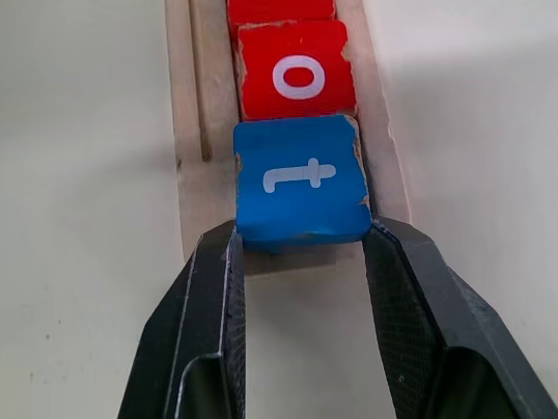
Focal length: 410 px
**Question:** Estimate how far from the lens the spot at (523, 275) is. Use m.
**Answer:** Looks like 0.114 m.

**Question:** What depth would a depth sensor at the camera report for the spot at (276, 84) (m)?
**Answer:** 0.111 m.

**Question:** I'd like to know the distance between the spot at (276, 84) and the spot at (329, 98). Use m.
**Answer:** approx 0.015 m

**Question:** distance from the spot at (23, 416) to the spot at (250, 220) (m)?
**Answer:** Estimated: 0.077 m.

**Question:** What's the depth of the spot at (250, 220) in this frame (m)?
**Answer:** The camera is 0.094 m from the spot at (250, 220).

